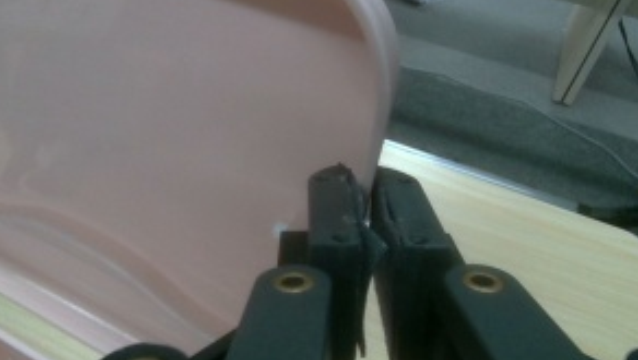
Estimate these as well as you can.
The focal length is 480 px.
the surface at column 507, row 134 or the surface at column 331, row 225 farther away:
The surface at column 507, row 134.
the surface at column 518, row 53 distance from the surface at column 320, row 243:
193.4 centimeters.
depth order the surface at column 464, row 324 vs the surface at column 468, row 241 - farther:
The surface at column 468, row 241.
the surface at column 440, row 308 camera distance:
7.1 centimeters.
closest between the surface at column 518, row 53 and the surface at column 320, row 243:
The surface at column 320, row 243.
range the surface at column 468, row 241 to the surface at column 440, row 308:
34.6 centimeters.
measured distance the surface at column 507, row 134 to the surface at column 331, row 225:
152.6 centimeters.
